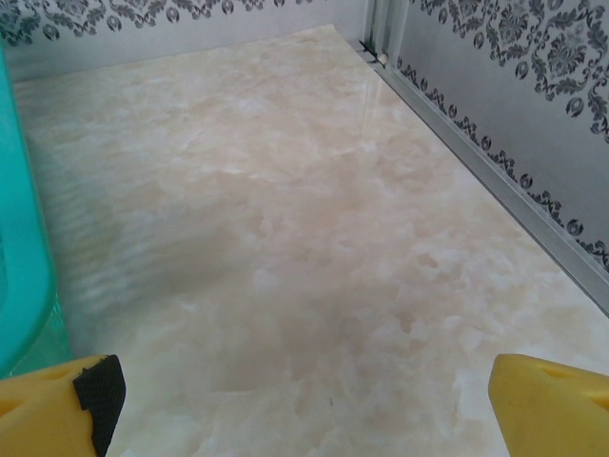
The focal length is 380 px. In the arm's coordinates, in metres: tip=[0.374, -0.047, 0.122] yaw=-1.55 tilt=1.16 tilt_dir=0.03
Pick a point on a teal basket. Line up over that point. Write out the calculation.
Teal basket: pixel (34, 343)
Where the gripper would land: (310, 456)
Error right in the picture ~ -0.081 m
Error up in the picture ~ 0.014 m
Picture right, in the arm's axes = (cos(yaw), sin(yaw)) = (cos(-1.55), sin(-1.55)) = (0.021, -1.000)
Picture up, in the arm's axes = (-sin(yaw), cos(yaw)) = (1.000, 0.021)
Move = error right * picture right + error up * picture up = -0.081 * (0.021, -1.000) + 0.014 * (1.000, 0.021) = (0.012, 0.081) m
New position = tip + move = (0.374, -0.047) + (0.012, 0.081) = (0.386, 0.034) m
Distance to move = sqrt(0.012**2 + 0.081**2) = 0.082 m
Already lined up (within 0.02 m)? 0.082 >= 0.02, so no
